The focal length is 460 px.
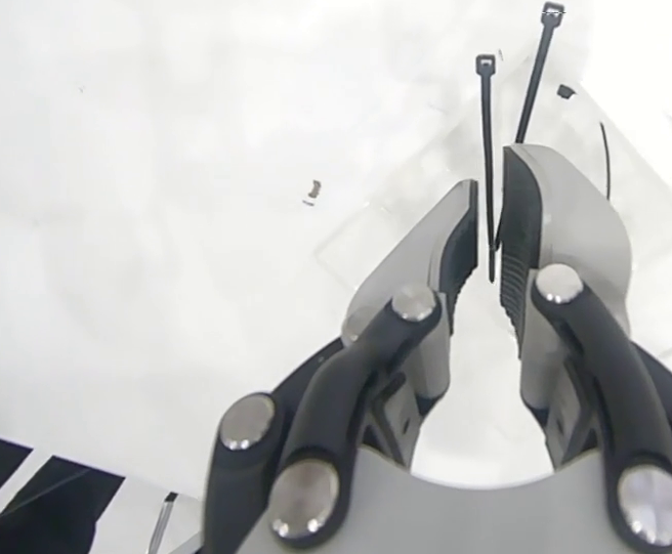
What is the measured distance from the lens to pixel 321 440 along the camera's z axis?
7.3 cm

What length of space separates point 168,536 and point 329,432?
167.5cm

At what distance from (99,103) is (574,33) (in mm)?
183

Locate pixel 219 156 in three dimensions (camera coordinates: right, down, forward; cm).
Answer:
(-4.3, -4.9, 19.5)

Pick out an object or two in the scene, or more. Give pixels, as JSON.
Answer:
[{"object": "short curved black tie", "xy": [606, 153]}, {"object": "thin black zip tie", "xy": [488, 122]}]

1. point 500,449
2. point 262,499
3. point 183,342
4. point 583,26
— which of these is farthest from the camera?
point 183,342

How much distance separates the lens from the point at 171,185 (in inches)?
8.37

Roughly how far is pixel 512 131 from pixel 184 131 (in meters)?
0.128

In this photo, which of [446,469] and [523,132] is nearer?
[523,132]

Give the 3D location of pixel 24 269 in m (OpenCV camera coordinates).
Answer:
(-0.136, -0.010, 0.273)

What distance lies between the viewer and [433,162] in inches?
6.21

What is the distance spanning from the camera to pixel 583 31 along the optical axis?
0.114 m

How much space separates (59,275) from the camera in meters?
0.266

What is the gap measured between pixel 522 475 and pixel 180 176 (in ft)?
0.644

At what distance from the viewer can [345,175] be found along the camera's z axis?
0.578 feet

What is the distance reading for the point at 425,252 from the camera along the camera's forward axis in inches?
3.88

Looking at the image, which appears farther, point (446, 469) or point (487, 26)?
point (446, 469)

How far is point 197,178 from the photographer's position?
0.205 meters
